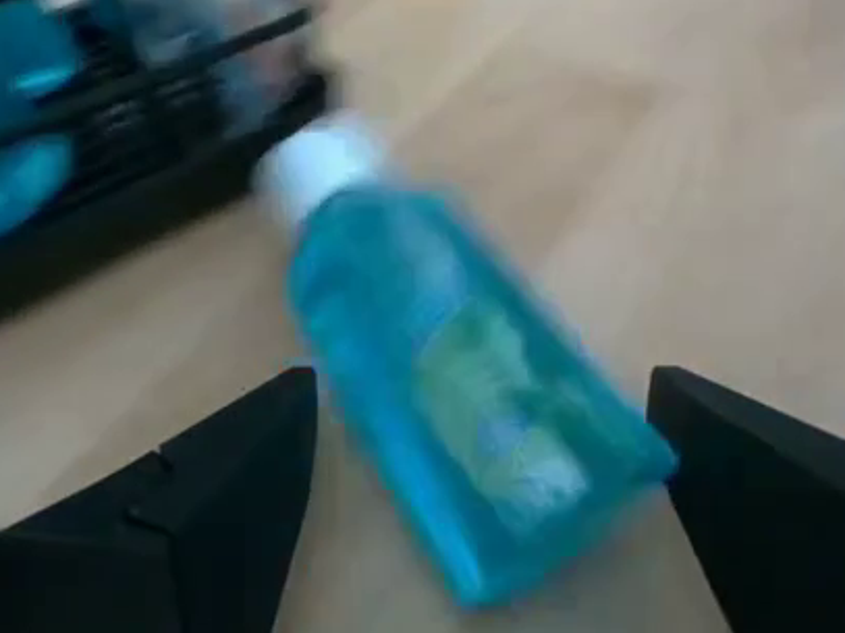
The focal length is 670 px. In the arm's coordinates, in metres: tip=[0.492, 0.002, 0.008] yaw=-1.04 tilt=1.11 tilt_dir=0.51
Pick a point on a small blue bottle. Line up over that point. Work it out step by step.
Small blue bottle: pixel (461, 401)
Going straight down, the gripper lands at: (478, 389)
Error right in the picture ≈ -0.004 m
Error up in the picture ≈ -0.010 m
Picture right, in the arm's axes = (cos(yaw), sin(yaw)) = (cos(-1.04), sin(-1.04)) = (0.506, -0.862)
Picture up, in the arm's axes = (-sin(yaw), cos(yaw)) = (0.862, 0.506)
Move = error right × picture right + error up × picture up = -0.004 × (0.506, -0.862) + (-0.010) × (0.862, 0.506) = (-0.011, -0.002) m
Goal = tip + move = (0.492, 0.002) + (-0.011, -0.002) = (0.481, 0.000) m
Distance to move = √((-0.011)² + (-0.002)²) = 0.011 m
Lined up before the move (within 0.02 m)? 0.011 < 0.02, so yes
